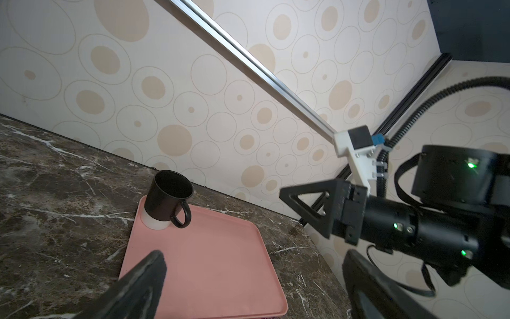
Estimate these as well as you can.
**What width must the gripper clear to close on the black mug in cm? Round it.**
8 cm.

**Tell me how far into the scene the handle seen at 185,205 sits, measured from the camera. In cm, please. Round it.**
38 cm.

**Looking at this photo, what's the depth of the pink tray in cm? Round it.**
40 cm.

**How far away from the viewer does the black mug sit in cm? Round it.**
43 cm.

